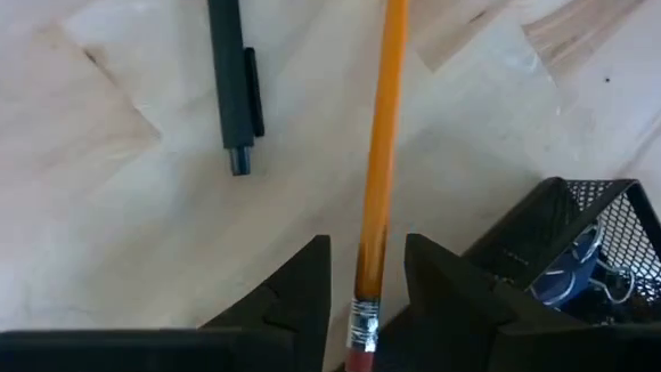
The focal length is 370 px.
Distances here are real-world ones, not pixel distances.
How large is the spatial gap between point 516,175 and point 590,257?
0.138 feet

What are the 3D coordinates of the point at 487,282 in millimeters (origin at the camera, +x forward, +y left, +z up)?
(76, -33, -20)

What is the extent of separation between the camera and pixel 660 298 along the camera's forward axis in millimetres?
142

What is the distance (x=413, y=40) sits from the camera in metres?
0.141

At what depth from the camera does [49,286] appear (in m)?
0.110

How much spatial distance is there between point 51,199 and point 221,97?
0.057 metres

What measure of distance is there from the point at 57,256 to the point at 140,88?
5.5 centimetres

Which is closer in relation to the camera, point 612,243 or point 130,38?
point 130,38

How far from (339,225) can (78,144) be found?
0.085m

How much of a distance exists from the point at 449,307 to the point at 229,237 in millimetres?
75

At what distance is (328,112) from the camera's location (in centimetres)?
13.3

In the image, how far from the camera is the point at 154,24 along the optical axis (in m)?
0.116

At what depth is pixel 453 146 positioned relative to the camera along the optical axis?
147 mm

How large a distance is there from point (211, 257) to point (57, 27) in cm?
8.1

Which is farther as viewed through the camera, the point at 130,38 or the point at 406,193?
the point at 406,193

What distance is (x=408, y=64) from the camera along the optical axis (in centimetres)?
14.1

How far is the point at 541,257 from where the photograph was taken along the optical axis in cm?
12.6

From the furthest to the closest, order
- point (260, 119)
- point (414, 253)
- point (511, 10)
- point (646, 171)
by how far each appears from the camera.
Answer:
point (646, 171) > point (511, 10) > point (260, 119) > point (414, 253)

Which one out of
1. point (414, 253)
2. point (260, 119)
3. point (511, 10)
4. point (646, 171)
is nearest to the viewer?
point (414, 253)

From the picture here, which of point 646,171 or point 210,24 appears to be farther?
point 646,171

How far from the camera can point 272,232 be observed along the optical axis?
128mm

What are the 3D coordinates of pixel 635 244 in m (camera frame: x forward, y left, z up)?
(0.141, -0.120, -0.023)

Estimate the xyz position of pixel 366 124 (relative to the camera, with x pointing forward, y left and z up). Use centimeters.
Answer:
(13.7, -1.3, 2.2)
